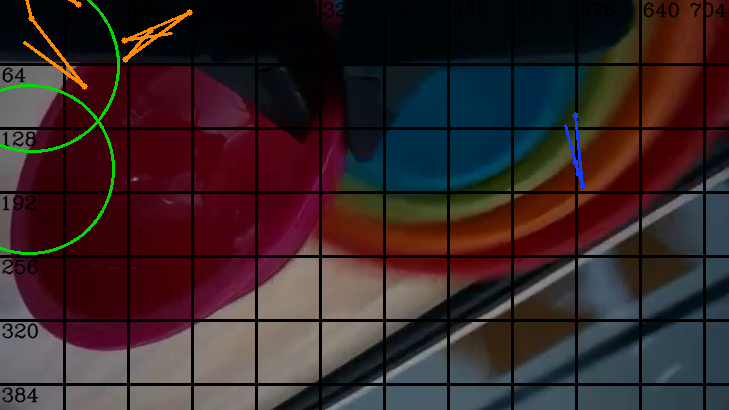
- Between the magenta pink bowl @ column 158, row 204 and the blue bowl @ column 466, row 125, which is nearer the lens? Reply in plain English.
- Looks like the magenta pink bowl.
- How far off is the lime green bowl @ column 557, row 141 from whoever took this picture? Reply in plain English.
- Looks like 7.6 in.
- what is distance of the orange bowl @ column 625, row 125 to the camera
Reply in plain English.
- It's about 6.9 in away.
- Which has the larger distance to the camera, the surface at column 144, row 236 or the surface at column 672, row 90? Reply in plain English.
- The farther one is the surface at column 672, row 90.
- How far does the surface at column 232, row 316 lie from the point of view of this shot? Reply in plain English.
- I'd estimate 13.8 in.
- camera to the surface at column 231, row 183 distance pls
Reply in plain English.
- That's 5.5 in.
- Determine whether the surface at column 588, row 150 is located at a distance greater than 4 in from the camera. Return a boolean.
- true
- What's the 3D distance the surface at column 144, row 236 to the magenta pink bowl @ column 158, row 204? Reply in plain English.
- Around 0.5 in, point to point.
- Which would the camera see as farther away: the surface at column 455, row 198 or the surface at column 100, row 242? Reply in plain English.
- That would be the surface at column 455, row 198.
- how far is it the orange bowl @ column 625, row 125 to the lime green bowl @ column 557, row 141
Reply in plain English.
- Estimated: 1.2 in.
